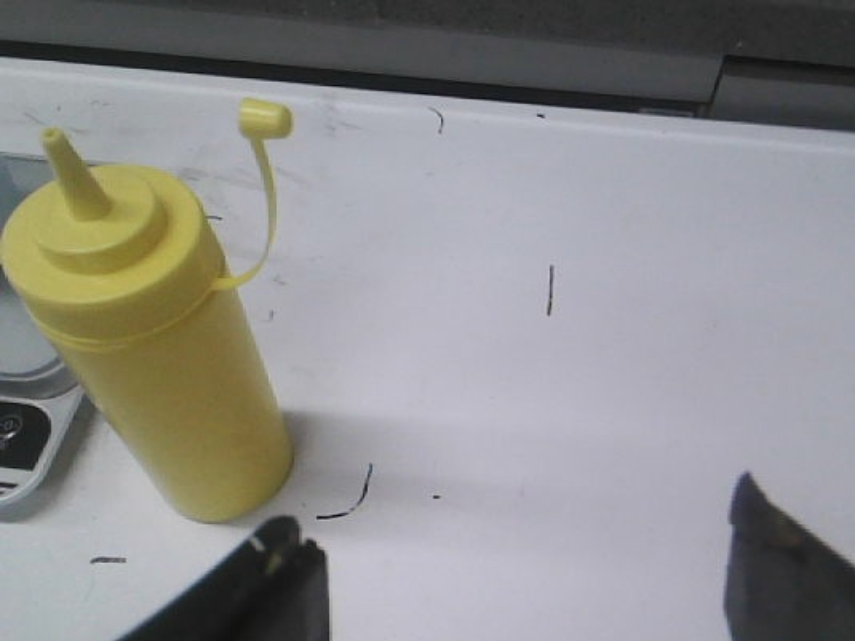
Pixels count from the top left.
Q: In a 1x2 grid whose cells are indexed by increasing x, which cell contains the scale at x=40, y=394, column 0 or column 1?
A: column 0
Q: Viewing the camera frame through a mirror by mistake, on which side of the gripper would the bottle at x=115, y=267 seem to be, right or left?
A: right
